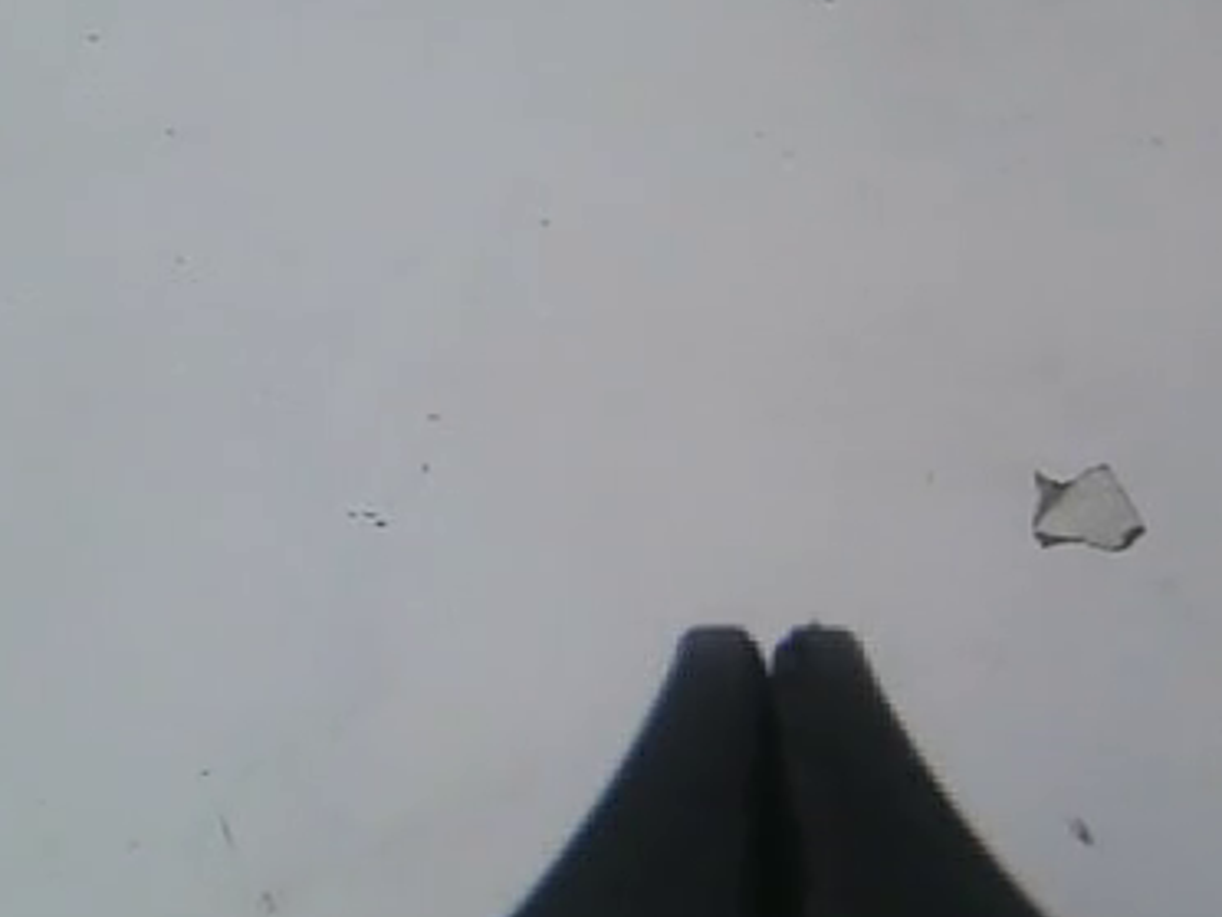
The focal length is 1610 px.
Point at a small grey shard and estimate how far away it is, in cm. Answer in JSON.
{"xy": [1088, 511], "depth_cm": 30.9}
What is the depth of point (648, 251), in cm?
37.7
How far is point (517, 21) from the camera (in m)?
0.458
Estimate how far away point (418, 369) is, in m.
0.348
